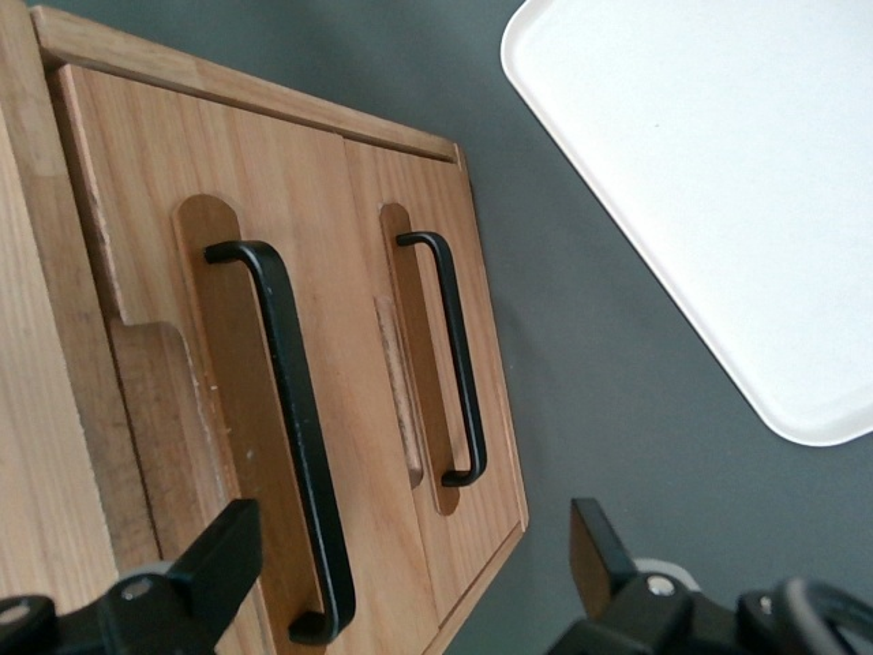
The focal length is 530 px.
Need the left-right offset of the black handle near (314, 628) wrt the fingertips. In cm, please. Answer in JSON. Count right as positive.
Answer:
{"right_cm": -4}
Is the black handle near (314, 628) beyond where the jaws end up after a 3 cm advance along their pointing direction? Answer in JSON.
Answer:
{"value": true}
